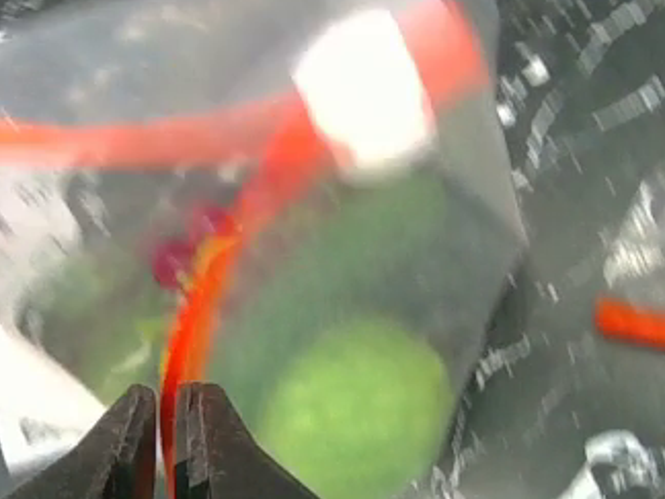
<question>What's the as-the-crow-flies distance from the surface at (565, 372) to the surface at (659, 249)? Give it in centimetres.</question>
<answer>6.0 cm</answer>
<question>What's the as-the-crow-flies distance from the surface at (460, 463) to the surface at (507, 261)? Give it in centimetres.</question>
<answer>8.8 cm</answer>
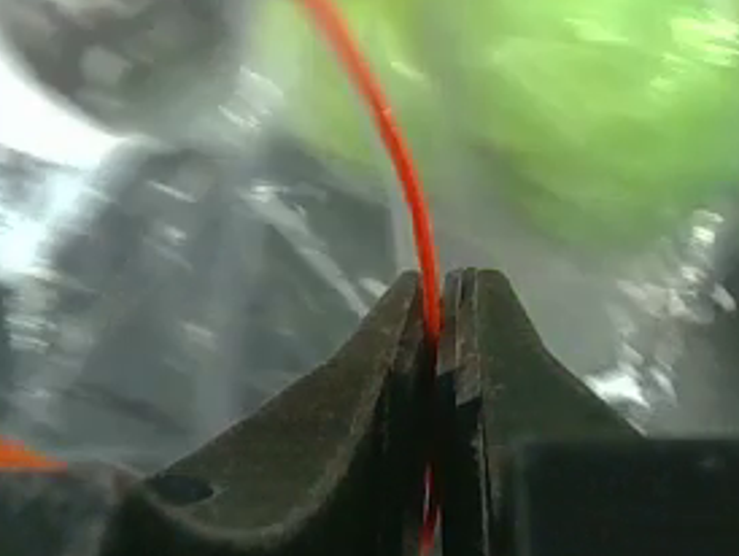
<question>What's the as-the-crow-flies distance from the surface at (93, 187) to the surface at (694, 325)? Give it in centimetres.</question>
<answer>18.5 cm</answer>
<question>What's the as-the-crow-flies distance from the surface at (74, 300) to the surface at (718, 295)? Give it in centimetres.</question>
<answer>19.9 cm</answer>
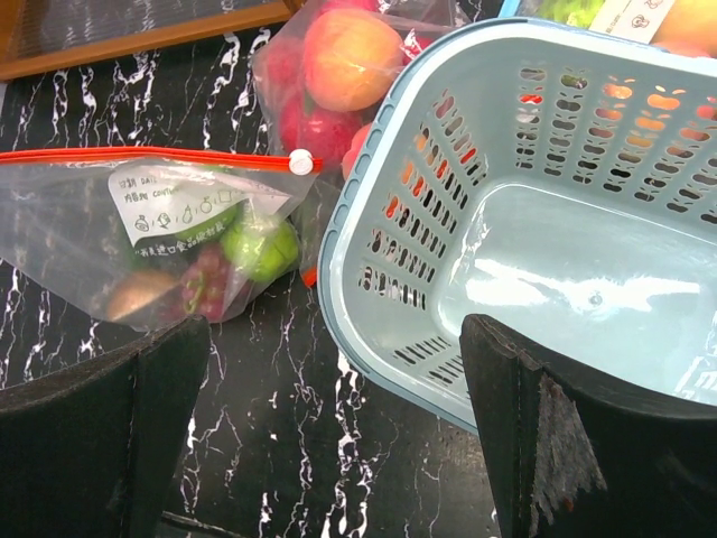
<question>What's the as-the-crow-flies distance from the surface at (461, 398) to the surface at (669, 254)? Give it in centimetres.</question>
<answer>22.9 cm</answer>
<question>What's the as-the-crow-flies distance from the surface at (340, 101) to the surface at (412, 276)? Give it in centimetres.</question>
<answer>14.4 cm</answer>
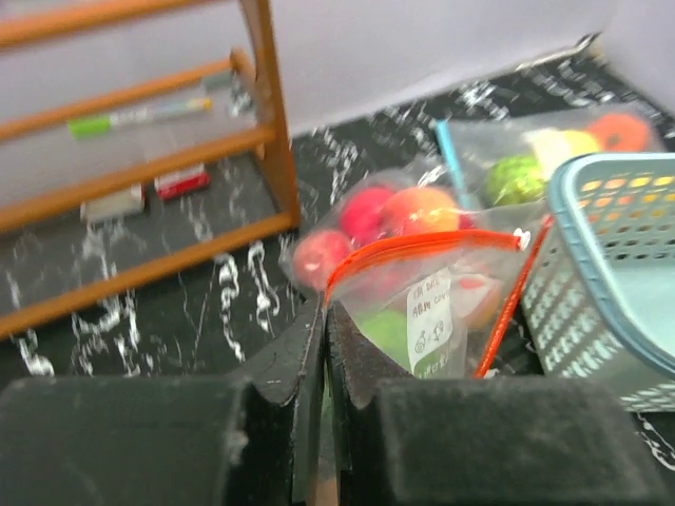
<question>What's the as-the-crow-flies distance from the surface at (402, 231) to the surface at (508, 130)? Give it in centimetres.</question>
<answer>32.8 cm</answer>
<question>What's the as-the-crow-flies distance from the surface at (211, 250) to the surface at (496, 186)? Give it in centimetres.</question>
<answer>34.4 cm</answer>
